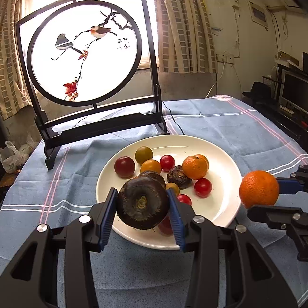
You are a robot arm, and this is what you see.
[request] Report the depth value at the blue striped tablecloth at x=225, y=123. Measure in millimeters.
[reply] 441 mm
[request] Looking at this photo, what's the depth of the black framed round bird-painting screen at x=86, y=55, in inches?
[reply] 10.4 in
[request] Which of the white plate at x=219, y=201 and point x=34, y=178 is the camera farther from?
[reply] point x=34, y=178
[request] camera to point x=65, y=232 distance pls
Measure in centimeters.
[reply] 6.2 cm
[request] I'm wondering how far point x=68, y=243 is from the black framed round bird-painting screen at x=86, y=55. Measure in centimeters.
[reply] 37.5 cm
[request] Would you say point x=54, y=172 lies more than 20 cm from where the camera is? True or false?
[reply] true
